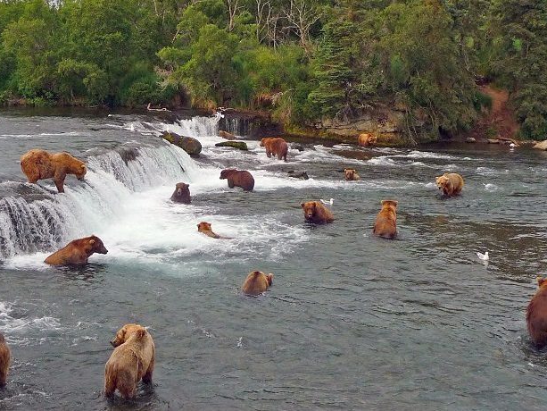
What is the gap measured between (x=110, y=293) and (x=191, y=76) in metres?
32.3

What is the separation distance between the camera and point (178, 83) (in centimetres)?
4728

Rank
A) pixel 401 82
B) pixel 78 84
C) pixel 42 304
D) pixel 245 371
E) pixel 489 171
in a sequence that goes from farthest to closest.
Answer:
1. pixel 78 84
2. pixel 401 82
3. pixel 489 171
4. pixel 42 304
5. pixel 245 371

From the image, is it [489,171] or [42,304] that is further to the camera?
[489,171]

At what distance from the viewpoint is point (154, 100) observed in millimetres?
47547

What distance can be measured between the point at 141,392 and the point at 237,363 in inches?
69.2

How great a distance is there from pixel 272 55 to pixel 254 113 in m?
4.19

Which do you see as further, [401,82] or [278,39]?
[278,39]

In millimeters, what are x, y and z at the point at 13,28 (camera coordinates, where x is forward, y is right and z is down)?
(48473, -17043, -11661)

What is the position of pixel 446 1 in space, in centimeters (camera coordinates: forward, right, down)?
(4336, 963, -1140)

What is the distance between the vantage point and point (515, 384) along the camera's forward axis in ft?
35.9

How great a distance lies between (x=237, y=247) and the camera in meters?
17.7

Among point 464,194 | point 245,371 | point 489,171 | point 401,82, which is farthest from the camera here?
point 401,82

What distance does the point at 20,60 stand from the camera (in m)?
48.7

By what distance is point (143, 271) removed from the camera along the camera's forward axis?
15.6 metres

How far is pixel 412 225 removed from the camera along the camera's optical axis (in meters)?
20.9

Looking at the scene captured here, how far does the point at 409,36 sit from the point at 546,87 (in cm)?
889

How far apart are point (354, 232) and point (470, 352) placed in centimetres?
790

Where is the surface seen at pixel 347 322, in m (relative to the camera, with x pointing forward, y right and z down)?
(13.18, 1.26, 2.02)

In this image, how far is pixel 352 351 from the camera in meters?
12.0

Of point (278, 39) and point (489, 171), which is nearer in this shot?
point (489, 171)

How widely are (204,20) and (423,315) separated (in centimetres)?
3975

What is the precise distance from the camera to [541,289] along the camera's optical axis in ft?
42.5
